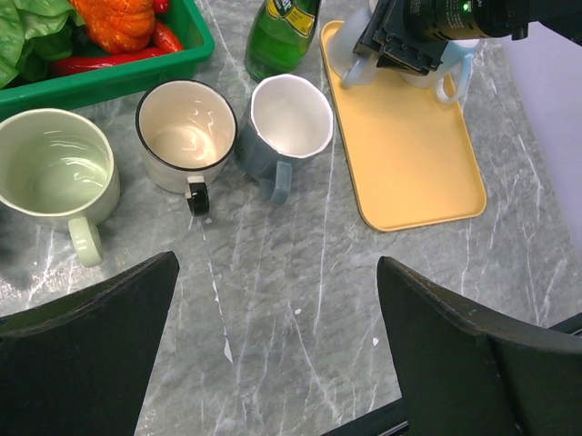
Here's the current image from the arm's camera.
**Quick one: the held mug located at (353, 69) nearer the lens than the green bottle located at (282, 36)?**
no

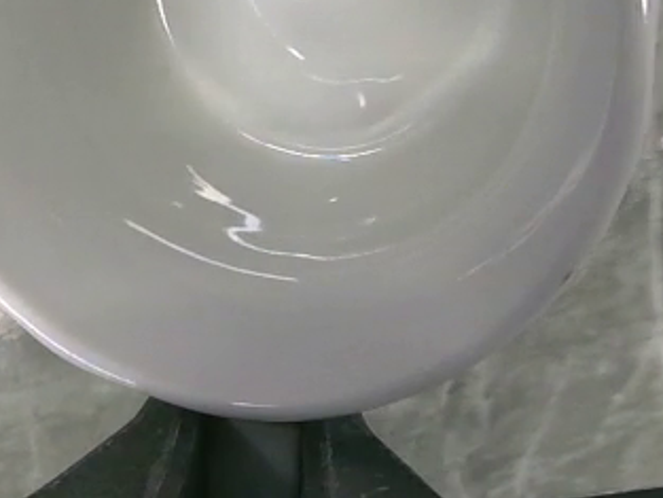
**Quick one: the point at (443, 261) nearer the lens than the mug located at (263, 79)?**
yes

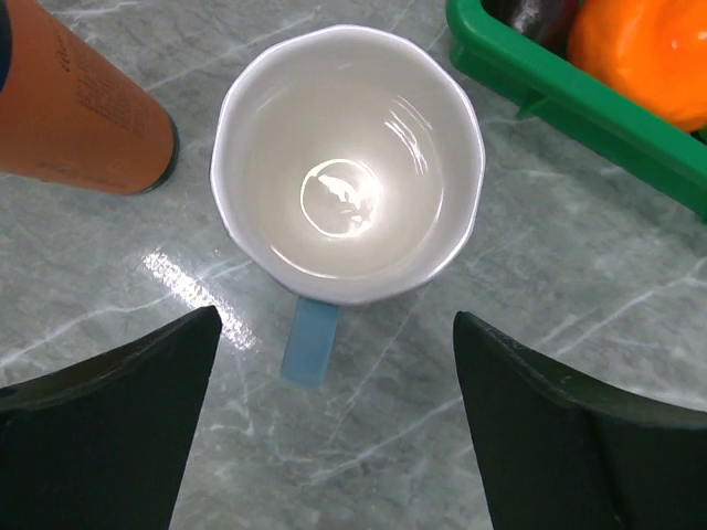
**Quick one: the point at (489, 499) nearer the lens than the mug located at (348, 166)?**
yes

